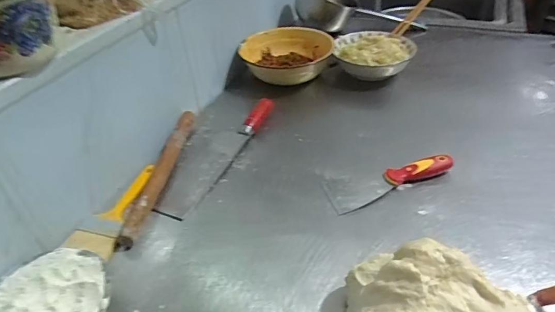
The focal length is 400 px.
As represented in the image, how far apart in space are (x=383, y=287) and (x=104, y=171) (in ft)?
1.589

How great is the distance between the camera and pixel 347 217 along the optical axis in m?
0.580

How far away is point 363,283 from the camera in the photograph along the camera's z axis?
429mm

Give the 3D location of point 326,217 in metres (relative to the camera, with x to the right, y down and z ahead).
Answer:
(0.071, 0.088, 0.581)

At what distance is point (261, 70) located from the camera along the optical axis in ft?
2.688

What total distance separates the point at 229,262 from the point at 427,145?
0.399 m

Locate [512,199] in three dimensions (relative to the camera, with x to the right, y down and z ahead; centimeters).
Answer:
(33.9, 6.2, 59.4)

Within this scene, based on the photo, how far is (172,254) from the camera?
1.799 feet

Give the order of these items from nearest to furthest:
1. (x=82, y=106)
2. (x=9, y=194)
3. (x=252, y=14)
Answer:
(x=9, y=194)
(x=82, y=106)
(x=252, y=14)

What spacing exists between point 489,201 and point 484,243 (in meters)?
0.086

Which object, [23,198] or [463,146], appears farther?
[463,146]

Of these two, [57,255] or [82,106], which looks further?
[82,106]

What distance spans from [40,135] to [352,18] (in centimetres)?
80.0

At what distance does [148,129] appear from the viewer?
28.78 inches

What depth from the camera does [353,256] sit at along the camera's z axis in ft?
1.746

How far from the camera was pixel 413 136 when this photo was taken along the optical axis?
729 mm

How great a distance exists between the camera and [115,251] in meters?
0.550

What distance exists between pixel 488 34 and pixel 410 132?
48.5 cm

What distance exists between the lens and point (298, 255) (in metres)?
0.538

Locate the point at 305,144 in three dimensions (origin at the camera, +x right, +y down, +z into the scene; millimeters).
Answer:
(50, -22, 719)

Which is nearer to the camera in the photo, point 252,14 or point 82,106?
point 82,106

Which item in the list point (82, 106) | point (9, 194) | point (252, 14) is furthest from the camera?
point (252, 14)

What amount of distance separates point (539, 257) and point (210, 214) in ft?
1.430
